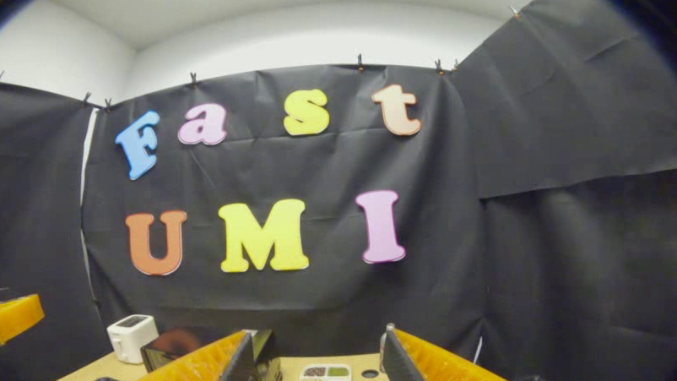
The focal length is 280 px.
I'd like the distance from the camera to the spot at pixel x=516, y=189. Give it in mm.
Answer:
814
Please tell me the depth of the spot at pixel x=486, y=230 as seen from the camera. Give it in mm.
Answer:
991
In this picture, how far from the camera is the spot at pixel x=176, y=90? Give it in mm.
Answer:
1109
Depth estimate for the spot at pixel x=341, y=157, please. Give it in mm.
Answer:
1111
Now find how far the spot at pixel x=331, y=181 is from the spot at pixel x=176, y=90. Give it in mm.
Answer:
961
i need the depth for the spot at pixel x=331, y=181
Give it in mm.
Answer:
1085
